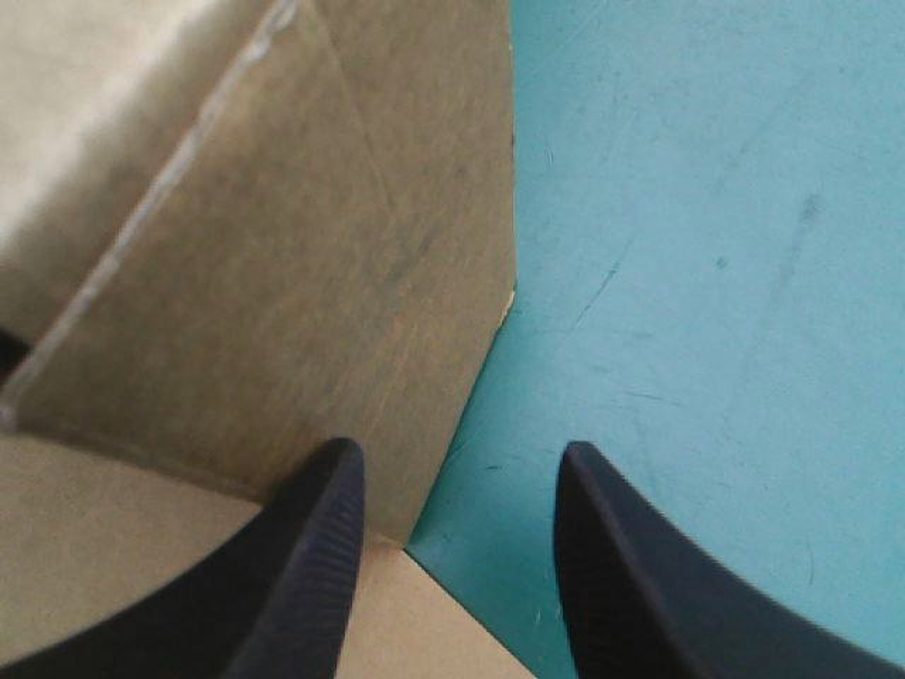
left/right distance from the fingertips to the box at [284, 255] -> Best guess: 2.1cm left.
